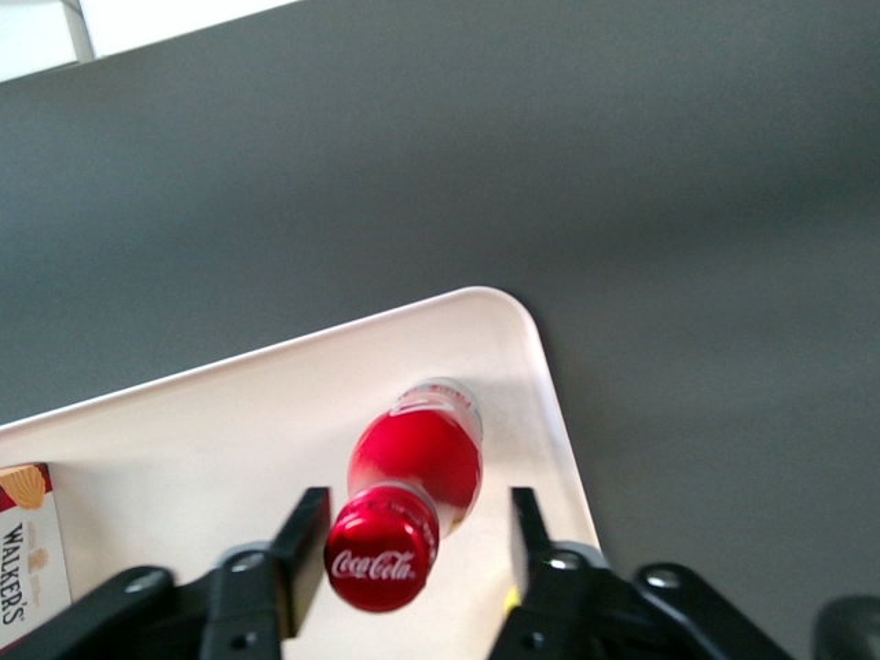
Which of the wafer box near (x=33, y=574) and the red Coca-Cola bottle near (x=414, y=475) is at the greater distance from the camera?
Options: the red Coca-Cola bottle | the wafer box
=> the wafer box
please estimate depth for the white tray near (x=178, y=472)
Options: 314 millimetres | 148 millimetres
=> 314 millimetres
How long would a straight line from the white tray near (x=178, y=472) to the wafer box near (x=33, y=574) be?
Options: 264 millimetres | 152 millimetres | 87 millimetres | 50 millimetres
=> 87 millimetres
